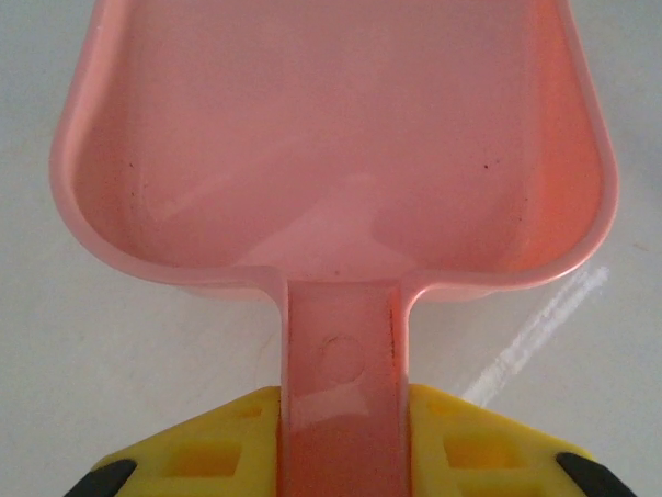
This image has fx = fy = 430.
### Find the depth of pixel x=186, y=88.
14.4 centimetres

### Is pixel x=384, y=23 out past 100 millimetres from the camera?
yes

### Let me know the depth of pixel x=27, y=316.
15.2 centimetres

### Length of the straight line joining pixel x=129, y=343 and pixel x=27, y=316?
3.8 centimetres

